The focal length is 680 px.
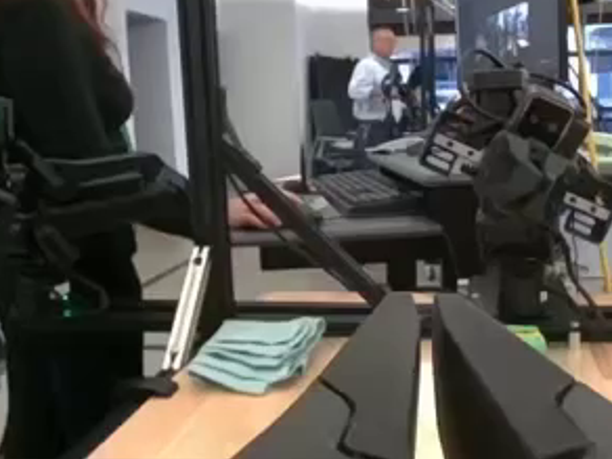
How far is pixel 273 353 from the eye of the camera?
0.71 m

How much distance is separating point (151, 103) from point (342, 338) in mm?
5387

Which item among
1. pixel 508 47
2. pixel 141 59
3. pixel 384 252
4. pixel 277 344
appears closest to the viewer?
pixel 277 344

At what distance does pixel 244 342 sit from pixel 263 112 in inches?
191.04

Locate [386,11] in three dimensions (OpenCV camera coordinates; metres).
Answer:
(0.653, -1.738, 5.338)

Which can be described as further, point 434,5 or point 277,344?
point 434,5

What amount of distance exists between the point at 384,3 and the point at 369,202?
4.50 metres

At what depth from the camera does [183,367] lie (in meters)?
0.72

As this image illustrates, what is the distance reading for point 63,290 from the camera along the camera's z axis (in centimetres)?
93.1

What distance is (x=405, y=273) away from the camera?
1.19m

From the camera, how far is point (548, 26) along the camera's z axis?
3.609ft

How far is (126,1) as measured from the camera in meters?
5.76

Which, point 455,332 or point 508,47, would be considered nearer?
point 455,332

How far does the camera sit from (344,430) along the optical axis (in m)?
0.06

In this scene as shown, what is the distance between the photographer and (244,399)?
654 mm

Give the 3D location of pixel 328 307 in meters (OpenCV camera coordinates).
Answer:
(0.030, 0.097, 0.861)

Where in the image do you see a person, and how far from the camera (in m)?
(47, 72), 0.958 m

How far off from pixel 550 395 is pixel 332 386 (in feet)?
0.08
